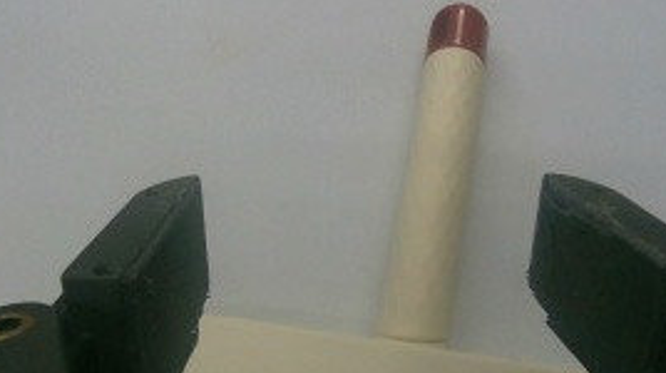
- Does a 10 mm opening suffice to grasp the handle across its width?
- Nope
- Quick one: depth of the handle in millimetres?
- Roughly 186 mm
